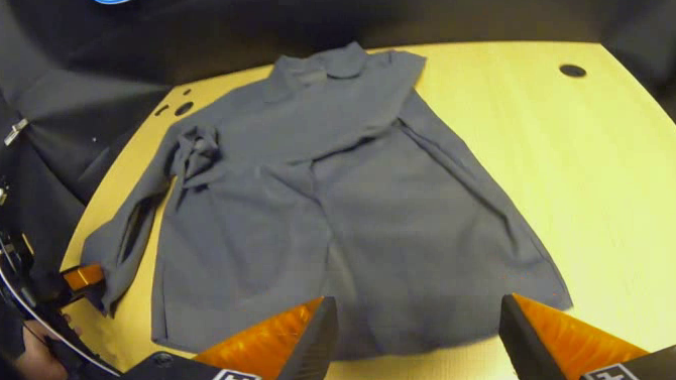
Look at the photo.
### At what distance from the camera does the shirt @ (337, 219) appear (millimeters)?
373 mm

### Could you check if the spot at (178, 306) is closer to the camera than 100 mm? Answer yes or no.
no

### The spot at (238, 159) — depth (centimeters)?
48.5 cm

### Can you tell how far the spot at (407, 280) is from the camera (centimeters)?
30.6 cm

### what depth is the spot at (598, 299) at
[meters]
0.227 m

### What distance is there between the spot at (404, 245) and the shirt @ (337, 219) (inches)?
3.4 in

